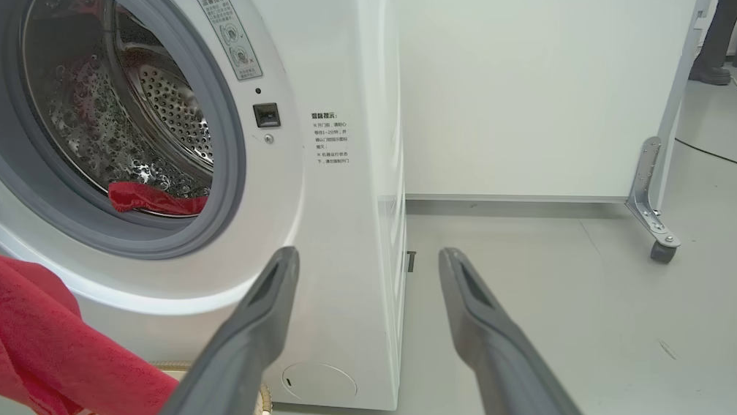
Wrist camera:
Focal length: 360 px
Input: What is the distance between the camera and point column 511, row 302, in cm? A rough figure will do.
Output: about 68cm
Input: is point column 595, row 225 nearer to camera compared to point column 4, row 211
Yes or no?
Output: no
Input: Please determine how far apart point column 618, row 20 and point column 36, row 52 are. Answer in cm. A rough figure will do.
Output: about 93cm
